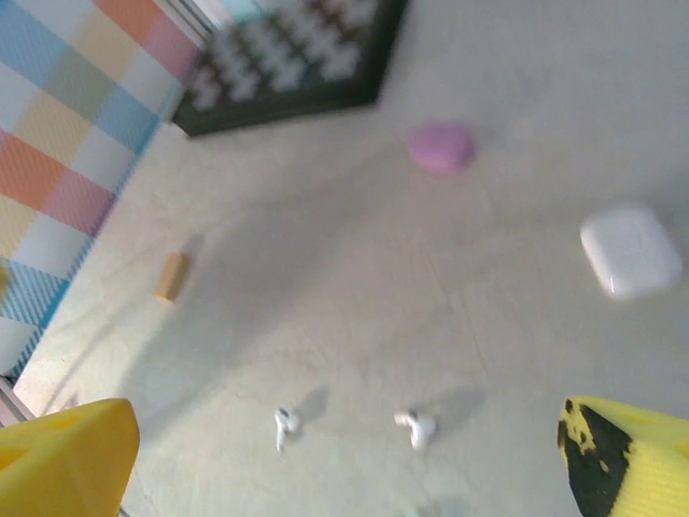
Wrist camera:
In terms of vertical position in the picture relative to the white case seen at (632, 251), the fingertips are further down.
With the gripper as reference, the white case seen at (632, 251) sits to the right.
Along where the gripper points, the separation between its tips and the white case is 17.3cm.
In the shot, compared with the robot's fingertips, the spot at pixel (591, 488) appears lower.
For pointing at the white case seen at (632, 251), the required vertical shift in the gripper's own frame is down.
